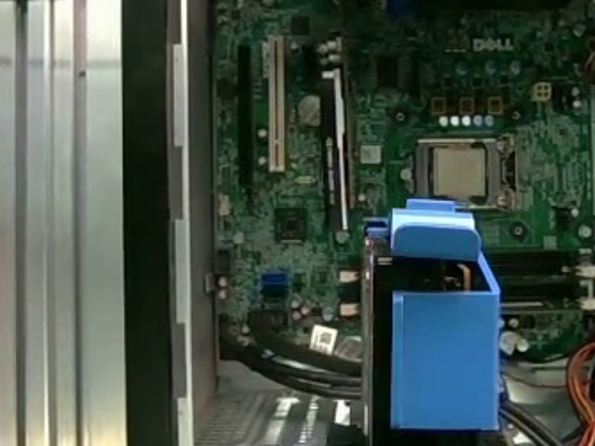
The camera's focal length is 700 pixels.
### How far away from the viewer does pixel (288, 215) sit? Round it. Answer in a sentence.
Pixel (288, 215) is at a depth of 45 centimeters.

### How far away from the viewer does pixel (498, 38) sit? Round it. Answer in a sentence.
Pixel (498, 38) is at a depth of 44 centimeters.

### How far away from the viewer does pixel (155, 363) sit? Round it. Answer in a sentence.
Pixel (155, 363) is at a depth of 31 centimeters.

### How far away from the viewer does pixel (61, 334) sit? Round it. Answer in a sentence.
Pixel (61, 334) is at a depth of 49 centimeters.

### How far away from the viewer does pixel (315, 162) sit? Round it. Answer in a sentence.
Pixel (315, 162) is at a depth of 45 centimeters.

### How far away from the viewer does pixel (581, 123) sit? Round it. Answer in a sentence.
Pixel (581, 123) is at a depth of 43 centimeters.

